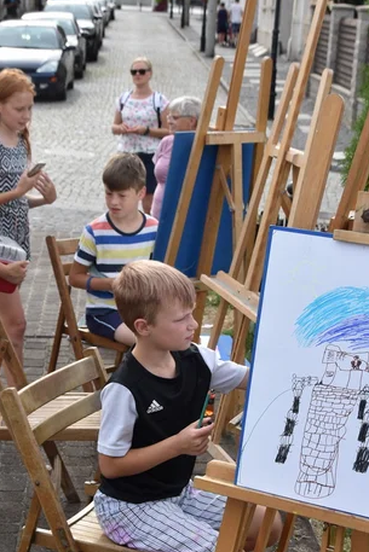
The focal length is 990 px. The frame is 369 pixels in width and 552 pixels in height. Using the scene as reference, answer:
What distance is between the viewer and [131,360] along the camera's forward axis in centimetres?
315

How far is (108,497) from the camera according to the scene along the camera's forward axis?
127 inches

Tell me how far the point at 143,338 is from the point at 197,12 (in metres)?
74.9

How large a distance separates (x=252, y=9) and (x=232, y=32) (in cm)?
3620

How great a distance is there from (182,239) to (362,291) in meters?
2.68

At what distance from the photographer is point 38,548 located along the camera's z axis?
4253 mm

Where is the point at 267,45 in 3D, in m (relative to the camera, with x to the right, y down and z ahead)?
(3.15, -8.73, 37.59)

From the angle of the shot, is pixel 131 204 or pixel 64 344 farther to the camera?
pixel 64 344

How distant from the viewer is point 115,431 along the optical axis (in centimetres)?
305

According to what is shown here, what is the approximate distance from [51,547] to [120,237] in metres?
2.12

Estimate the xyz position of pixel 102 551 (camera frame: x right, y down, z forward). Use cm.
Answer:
(-27, 91, 321)

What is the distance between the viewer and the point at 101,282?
502 cm

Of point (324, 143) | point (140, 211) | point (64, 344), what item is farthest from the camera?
point (64, 344)

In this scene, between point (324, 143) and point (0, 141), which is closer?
point (324, 143)

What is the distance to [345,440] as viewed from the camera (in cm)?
271

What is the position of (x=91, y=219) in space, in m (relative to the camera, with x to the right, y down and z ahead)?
(-1.03, -0.63, 10.93)

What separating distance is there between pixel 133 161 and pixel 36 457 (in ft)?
7.22

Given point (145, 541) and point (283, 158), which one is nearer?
point (145, 541)

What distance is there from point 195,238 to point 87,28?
25.1 metres

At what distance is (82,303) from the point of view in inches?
318

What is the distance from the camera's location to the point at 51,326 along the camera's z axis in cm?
735

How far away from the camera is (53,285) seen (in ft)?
27.9

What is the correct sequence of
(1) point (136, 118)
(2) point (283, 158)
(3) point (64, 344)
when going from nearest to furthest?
(2) point (283, 158)
(3) point (64, 344)
(1) point (136, 118)
